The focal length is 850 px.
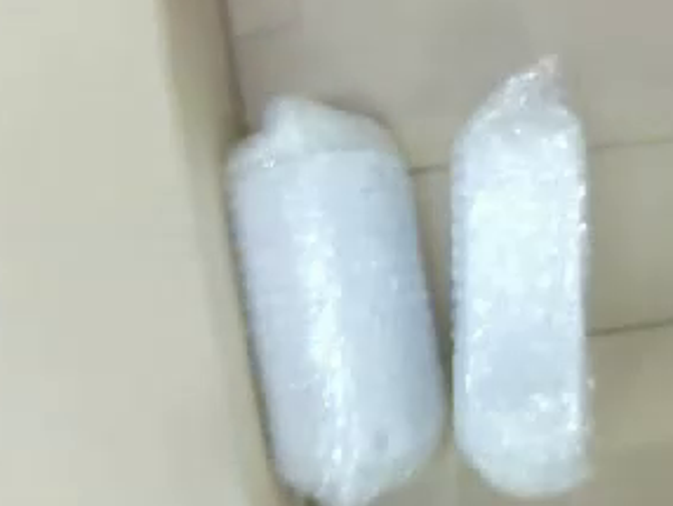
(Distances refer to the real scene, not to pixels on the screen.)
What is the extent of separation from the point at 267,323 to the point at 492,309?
0.09 meters

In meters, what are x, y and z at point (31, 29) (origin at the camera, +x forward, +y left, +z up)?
(0.324, 0.122, 0.092)

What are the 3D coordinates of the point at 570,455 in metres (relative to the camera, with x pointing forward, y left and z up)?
(0.336, -0.097, -0.082)

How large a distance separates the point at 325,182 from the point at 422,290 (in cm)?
7.5

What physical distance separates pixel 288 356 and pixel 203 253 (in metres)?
0.06

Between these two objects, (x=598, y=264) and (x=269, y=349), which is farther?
(x=598, y=264)

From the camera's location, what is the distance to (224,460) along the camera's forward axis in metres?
0.33

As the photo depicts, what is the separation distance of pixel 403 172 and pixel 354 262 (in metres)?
0.07

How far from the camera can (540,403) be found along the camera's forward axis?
1.100 ft

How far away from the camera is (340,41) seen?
1.378ft

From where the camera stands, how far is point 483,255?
1.124ft

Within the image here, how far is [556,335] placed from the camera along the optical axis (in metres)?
0.34

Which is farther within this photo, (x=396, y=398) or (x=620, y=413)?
(x=620, y=413)

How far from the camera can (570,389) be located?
0.34 meters

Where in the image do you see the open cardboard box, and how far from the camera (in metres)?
[62,222], 0.325 metres

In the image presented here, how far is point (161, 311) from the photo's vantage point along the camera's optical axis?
0.33 meters

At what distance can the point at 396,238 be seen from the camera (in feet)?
1.23

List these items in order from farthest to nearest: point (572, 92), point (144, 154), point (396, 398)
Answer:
point (572, 92), point (396, 398), point (144, 154)
